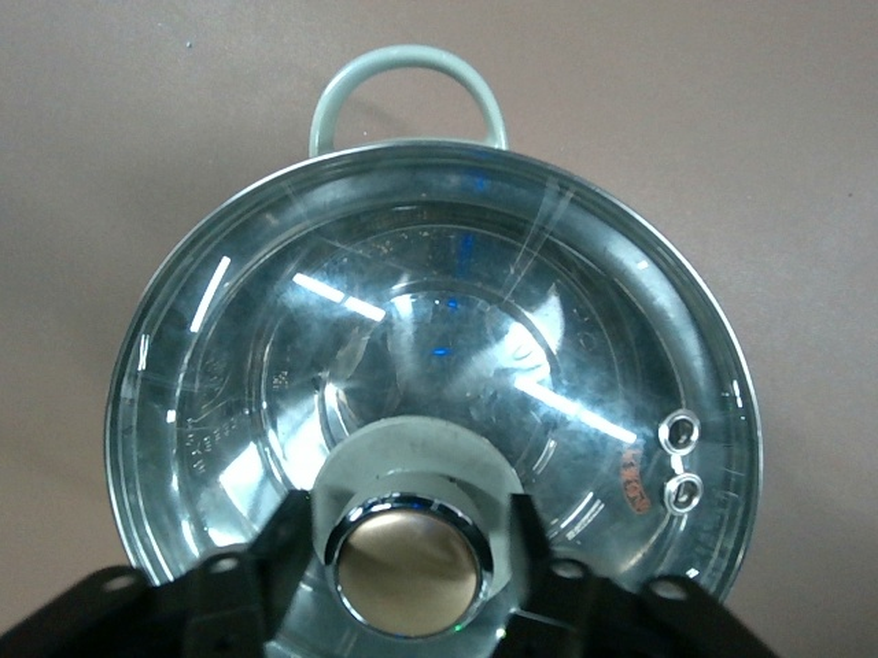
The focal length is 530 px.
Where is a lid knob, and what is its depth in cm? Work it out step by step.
Pixel: (412, 554)
Opposite edges: (350, 531), (465, 613)
Size in the image = √((465 - 350)² + (613 - 531)²) = 141 px
Physical size ≈ 3.9 cm
Distance = focal length · physical size / size in the image = 530 · 3.9 / 141 = 14.7 cm
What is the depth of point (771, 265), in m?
0.30
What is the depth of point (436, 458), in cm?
16.0
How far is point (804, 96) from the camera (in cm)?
28.6
